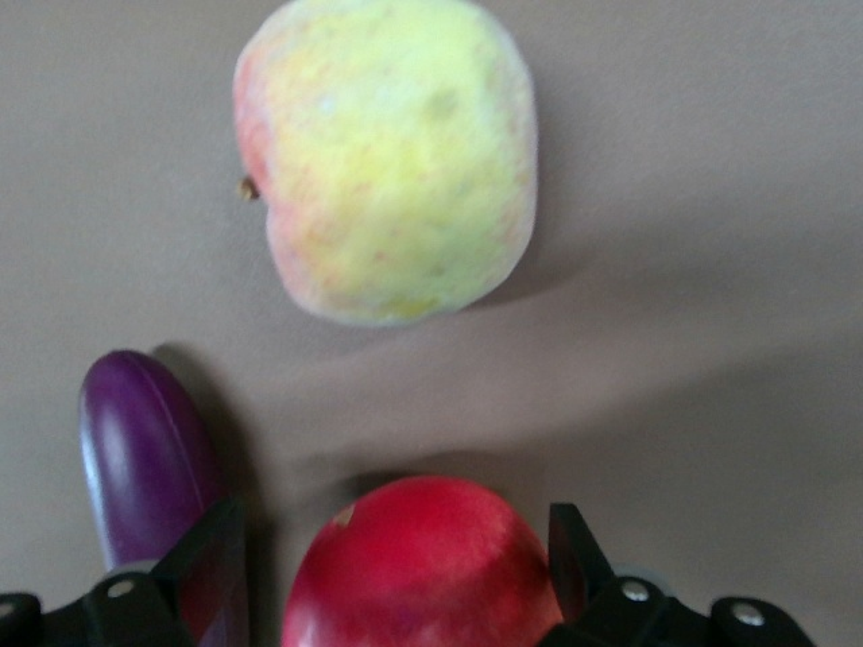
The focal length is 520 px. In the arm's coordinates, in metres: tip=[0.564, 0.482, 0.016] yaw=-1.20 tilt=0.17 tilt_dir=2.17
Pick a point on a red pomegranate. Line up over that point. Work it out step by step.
Red pomegranate: at (417, 566)
Going straight down, the gripper lands at: (400, 515)
Gap right in the image: about 0.011 m
Gap up in the image: about 0.003 m
Image right, in the arm's axes = (cos(yaw), sin(yaw)) = (cos(-1.20), sin(-1.20)) = (0.362, -0.932)
Image up, in the arm's axes = (-sin(yaw), cos(yaw)) = (0.932, 0.362)
Move = gap right * image right + gap up * image up = 0.011 * (0.362, -0.932) + 0.003 * (0.932, 0.362) = (0.007, -0.009) m
Target = tip + move = (0.564, 0.482) + (0.007, -0.009) = (0.571, 0.473) m
Length of the move = sqrt(0.007^2 + (-0.009)^2) = 0.011 m
Lined up already (within 0.02 m)? 0.011 < 0.02, so yes
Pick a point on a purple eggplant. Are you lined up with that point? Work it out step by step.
Purple eggplant: at (143, 445)
Going straight down, the gripper lands at: (400, 515)
Gap right in the image: about -0.080 m
Gap up in the image: about 0.023 m
Image right, in the arm's axes = (cos(yaw), sin(yaw)) = (cos(-1.20), sin(-1.20)) = (0.362, -0.932)
Image up, in the arm's axes = (-sin(yaw), cos(yaw)) = (0.932, 0.362)
Move = gap right * image right + gap up * image up = -0.080 * (0.362, -0.932) + 0.023 * (0.932, 0.362) = (-0.008, 0.083) m
Target = tip + move = (0.564, 0.482) + (-0.008, 0.083) = (0.556, 0.565) m
Length of the move = sqrt((-0.008)^2 + 0.083^2) = 0.083 m
Lined up (within 0.02 m)? 0.083 >= 0.02, so no
